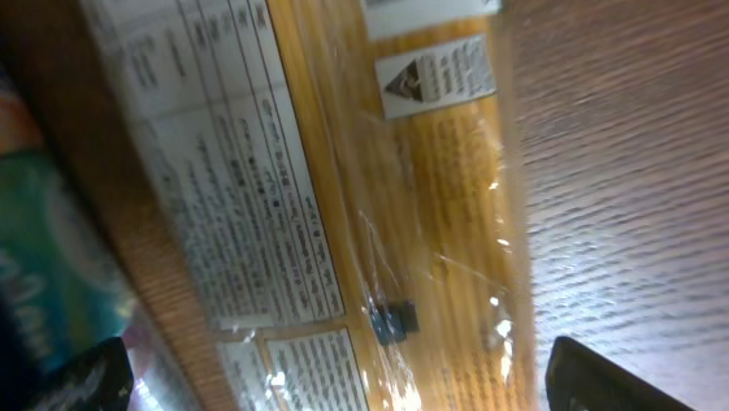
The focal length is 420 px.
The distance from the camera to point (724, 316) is 0.132 meters.
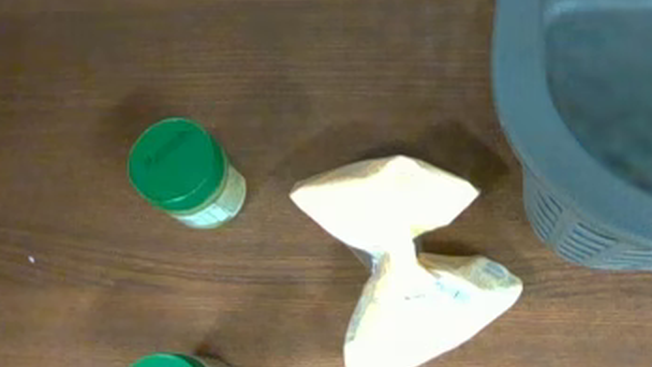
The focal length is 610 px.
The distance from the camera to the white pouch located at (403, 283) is 0.417 meters.
